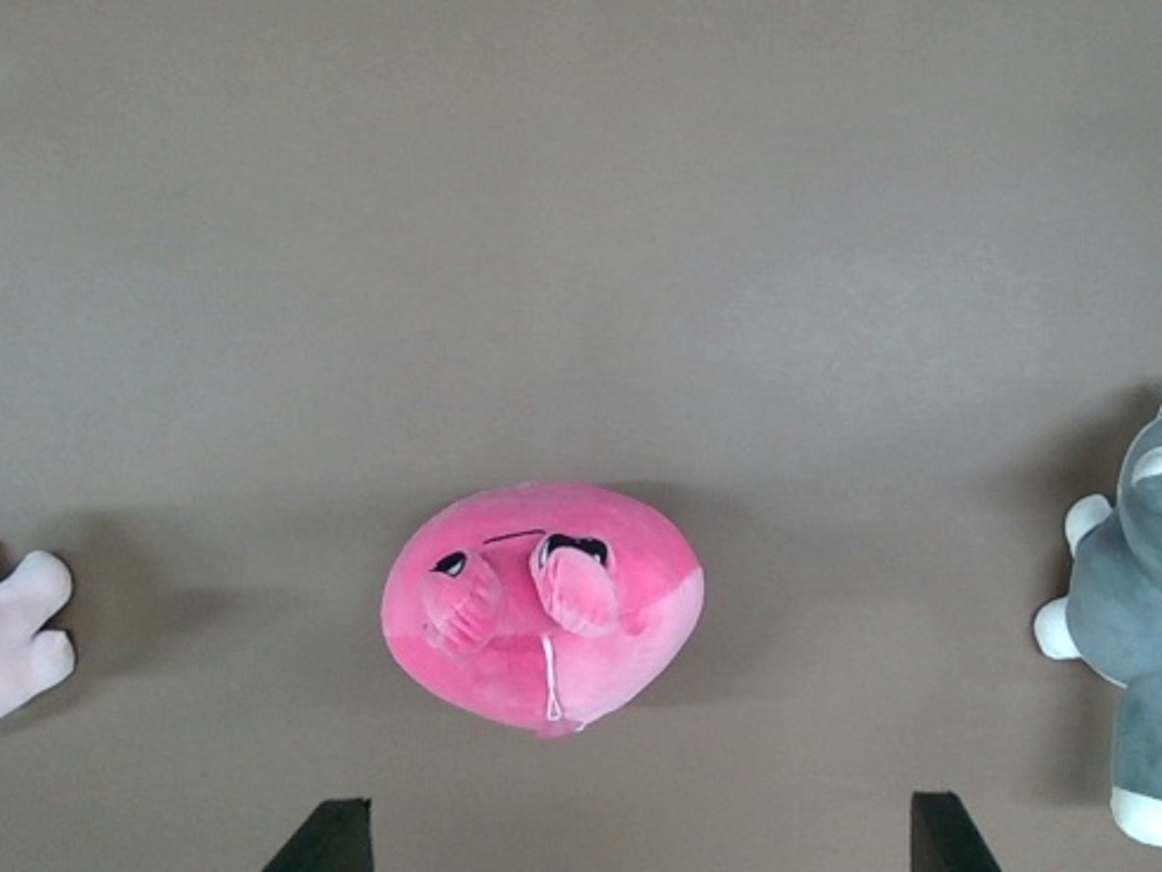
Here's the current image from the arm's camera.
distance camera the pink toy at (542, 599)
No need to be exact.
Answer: ~0.44 m
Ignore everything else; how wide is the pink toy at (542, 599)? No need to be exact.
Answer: ~0.15 m
